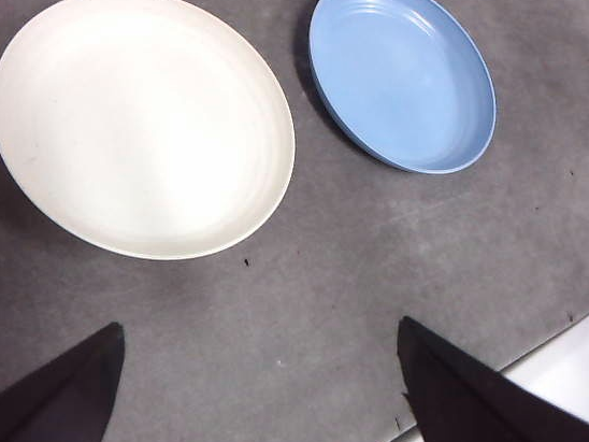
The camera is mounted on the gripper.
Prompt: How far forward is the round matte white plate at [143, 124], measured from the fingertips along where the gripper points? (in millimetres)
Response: about 247 millimetres

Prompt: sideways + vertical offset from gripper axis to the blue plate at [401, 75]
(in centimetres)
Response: right by 13.1 centimetres, then up by 3.3 centimetres

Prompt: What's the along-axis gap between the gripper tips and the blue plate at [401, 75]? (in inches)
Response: about 15.0 inches

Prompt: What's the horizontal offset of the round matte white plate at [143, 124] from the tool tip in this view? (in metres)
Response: left by 0.087 metres

